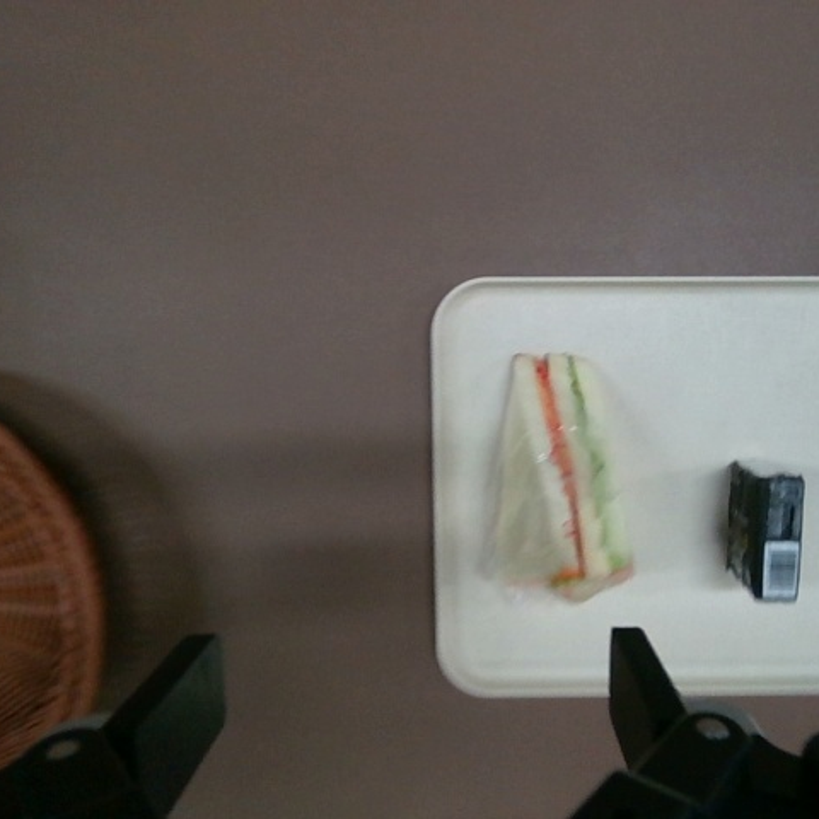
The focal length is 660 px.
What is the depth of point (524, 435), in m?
0.416
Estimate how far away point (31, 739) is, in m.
0.408
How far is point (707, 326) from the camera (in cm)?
41.0
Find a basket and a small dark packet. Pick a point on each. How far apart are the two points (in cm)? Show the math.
Basket: pixel (11, 598), depth ≈ 41.8 cm
Small dark packet: pixel (765, 531), depth ≈ 36.7 cm
Gap across the image ≈ 46.1 cm
Depth gap = 41.8 − 36.7 = 5.1 cm
Straight-line distance = √(gap across the image² + depth gap²) = √(46.1² + 5.1²) = 46.4 cm
